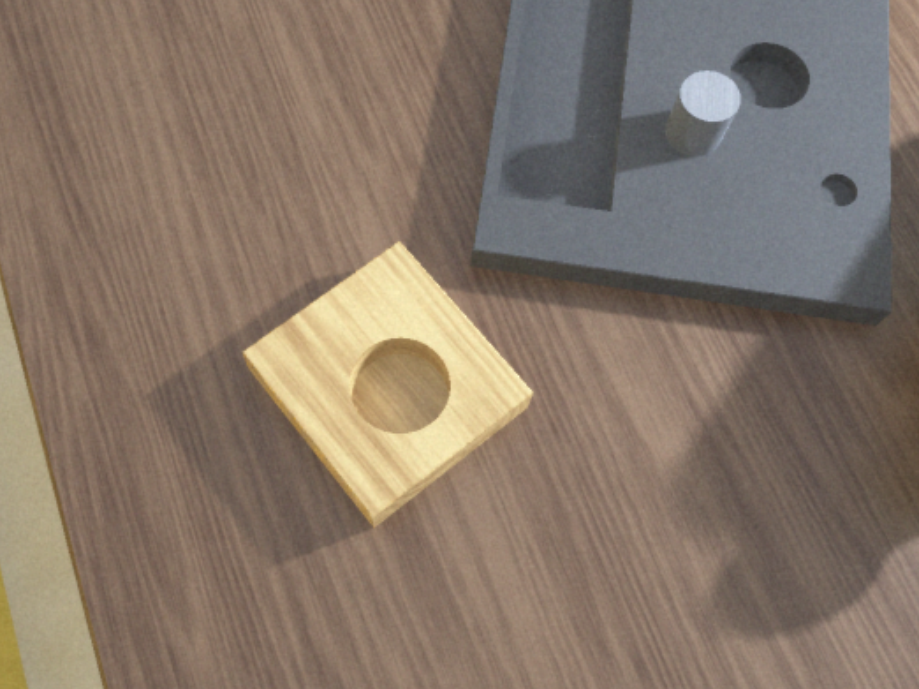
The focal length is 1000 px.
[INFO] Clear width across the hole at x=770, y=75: 1.2 inches
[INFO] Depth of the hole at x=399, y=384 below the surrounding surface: 0.6 inches
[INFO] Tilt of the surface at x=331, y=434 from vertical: 90 degrees
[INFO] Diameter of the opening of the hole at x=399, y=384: 1.3 inches
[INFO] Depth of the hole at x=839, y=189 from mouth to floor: 0.2 inches
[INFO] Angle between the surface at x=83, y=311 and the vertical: 90 degrees
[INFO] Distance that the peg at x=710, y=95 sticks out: 0.9 inches
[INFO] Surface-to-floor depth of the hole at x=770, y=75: 0.4 inches
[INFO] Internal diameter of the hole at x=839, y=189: 0.5 inches
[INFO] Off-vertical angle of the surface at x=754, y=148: 90 degrees
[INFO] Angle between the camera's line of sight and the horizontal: 68 degrees
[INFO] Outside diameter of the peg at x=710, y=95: 0.8 inches
